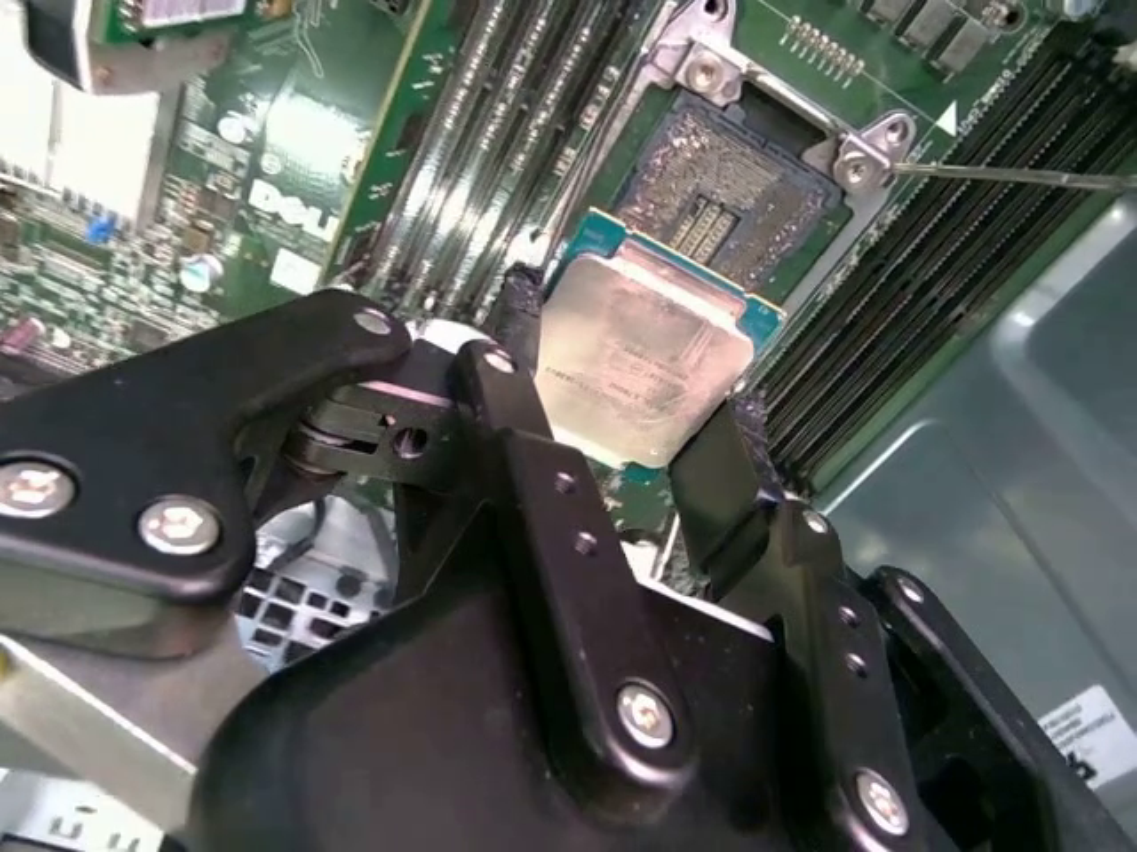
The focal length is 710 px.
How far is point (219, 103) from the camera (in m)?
0.179
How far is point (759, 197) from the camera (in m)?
0.185
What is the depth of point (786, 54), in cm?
16.8
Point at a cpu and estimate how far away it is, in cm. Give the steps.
Pixel: (649, 338)
Edge pixels: (544, 304), (720, 400)
Span in pixels = sqrt((720 - 544)^2 + (400 - 304)^2) = 200 px
True span ≈ 4.2 cm
Depth = focal length * true span / span in pixels = 710 * 4.2 / 200 = 14.9 cm
